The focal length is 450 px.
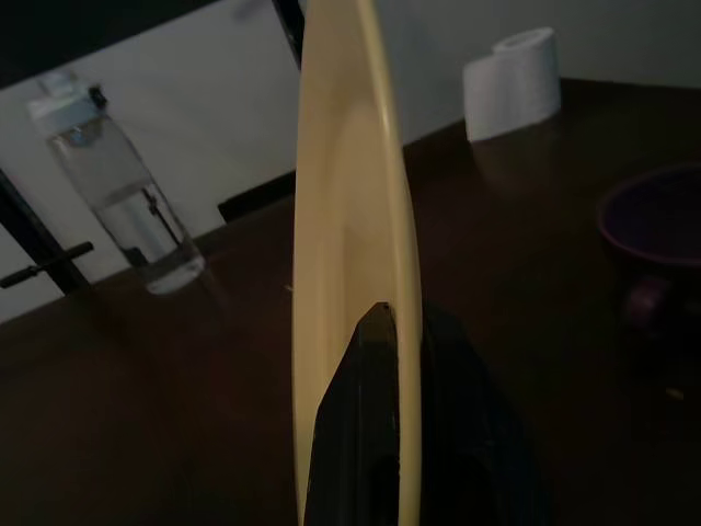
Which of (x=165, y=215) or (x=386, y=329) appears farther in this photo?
(x=165, y=215)

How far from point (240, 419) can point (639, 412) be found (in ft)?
0.742

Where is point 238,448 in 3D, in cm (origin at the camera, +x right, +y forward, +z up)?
(-6.9, 27.2, -11.8)

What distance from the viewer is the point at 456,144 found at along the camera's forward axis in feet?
1.917

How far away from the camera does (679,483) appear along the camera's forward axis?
175 millimetres

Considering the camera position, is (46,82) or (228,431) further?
(46,82)

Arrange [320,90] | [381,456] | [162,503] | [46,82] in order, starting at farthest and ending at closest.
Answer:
[46,82] → [162,503] → [320,90] → [381,456]

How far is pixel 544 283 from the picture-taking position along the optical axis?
301 millimetres

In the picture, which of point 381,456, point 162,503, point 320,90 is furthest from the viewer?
point 162,503

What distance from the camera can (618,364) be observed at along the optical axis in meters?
0.229

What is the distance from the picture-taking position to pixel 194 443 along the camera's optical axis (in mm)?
290

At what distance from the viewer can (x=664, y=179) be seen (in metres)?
0.245

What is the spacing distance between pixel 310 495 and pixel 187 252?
1.622ft

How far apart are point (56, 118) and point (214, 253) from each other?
0.721ft

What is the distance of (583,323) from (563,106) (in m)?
0.394

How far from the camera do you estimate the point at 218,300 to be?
452mm

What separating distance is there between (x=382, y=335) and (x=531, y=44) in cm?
53.5

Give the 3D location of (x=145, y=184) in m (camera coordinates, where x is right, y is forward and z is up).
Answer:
(-0.219, 0.472, 0.076)

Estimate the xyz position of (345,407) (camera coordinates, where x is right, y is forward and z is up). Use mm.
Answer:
(-1, 71, -24)

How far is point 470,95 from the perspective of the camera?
0.552 m

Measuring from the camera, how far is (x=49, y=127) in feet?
1.394

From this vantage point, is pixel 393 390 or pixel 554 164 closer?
pixel 393 390

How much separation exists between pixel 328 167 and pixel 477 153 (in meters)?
0.377
